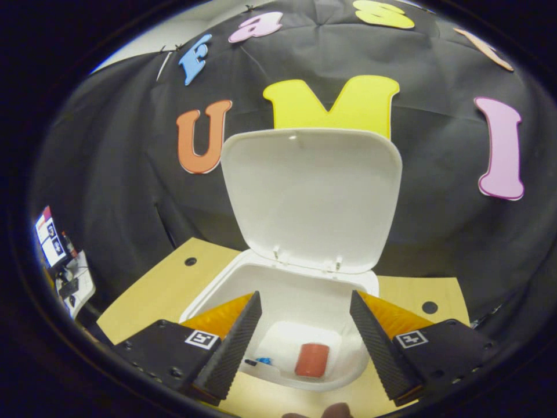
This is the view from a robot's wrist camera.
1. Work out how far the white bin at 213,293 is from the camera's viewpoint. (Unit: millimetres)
About 198 millimetres
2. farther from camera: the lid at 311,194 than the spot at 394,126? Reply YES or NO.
NO
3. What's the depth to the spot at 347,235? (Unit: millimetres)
About 189 millimetres
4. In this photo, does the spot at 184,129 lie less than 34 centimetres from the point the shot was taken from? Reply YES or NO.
NO
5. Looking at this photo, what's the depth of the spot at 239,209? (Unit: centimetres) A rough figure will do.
About 23 centimetres
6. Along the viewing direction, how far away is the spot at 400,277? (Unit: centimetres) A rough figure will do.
About 46 centimetres
